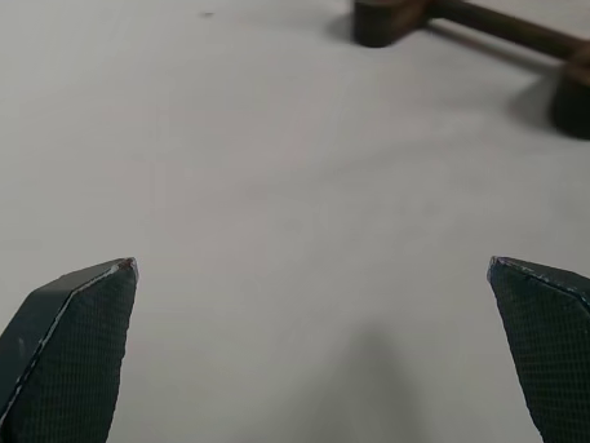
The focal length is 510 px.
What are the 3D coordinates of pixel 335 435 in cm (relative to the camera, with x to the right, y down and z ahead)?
(0.9, 4.8, 11.3)

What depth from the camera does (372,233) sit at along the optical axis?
0.153m

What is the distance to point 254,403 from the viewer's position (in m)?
0.117

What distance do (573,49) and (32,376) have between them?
209 mm

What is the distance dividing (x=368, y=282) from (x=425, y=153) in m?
0.059

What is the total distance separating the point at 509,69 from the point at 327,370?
0.502 feet

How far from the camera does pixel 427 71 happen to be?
0.699 ft

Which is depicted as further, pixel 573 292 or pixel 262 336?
pixel 262 336

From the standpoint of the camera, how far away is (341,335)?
129mm

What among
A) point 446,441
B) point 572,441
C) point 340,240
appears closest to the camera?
point 572,441

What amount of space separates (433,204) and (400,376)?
6.0 cm

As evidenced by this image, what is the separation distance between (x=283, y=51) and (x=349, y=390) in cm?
16.1

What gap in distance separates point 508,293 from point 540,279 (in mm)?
11

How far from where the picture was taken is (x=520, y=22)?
8.21 inches

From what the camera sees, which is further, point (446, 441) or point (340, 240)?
point (340, 240)

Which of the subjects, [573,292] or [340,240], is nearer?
[573,292]

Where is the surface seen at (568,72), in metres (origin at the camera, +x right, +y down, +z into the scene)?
(0.091, -0.049, 0.174)

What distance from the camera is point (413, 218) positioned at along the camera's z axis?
0.512 ft

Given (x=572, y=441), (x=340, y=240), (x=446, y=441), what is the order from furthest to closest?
1. (x=340, y=240)
2. (x=446, y=441)
3. (x=572, y=441)

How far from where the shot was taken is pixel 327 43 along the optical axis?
0.763ft

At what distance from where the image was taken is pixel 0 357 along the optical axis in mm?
61

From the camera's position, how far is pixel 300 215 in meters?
0.160

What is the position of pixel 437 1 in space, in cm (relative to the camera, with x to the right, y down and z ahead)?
(6.2, -9.7, 23.0)
